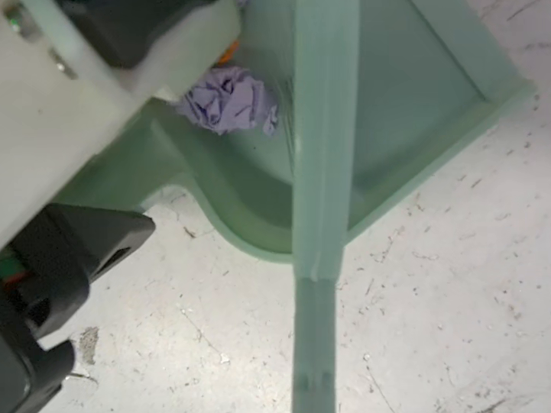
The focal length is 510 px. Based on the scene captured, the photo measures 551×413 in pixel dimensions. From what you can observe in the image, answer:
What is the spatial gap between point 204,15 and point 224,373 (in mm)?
167

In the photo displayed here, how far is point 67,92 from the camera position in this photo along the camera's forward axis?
107 mm

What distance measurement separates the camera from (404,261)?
8.35 inches

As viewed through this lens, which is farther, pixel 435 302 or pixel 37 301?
pixel 435 302

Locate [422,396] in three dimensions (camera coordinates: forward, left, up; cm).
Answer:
(21.5, -6.4, -7.7)

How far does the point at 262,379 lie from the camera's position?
233 millimetres

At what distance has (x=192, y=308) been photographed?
23.9 centimetres

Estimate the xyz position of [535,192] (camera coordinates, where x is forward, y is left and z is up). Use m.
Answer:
(0.197, -0.102, 0.005)

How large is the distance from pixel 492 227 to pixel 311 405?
0.464 feet

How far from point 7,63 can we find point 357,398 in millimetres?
181

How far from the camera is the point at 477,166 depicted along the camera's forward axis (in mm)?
201

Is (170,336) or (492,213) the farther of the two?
(170,336)

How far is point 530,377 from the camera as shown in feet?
0.665

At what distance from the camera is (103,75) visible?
0.102 meters

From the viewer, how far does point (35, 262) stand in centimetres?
12.8

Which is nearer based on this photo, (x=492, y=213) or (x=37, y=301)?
(x=37, y=301)
